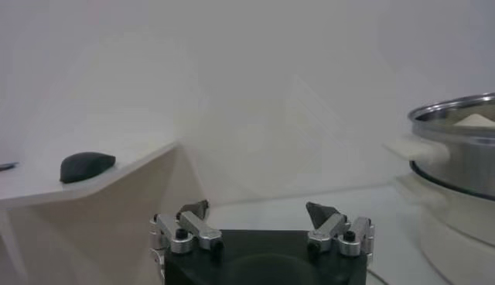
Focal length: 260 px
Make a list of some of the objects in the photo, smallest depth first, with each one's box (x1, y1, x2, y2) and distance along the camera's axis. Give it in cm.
- white electric steamer pot: [385, 94, 495, 285]; 27.7 cm
- dark green object: [60, 152, 115, 184]; 41.4 cm
- white corner shelf: [0, 132, 176, 209]; 50.3 cm
- dark green object: [0, 162, 19, 171]; 75.1 cm

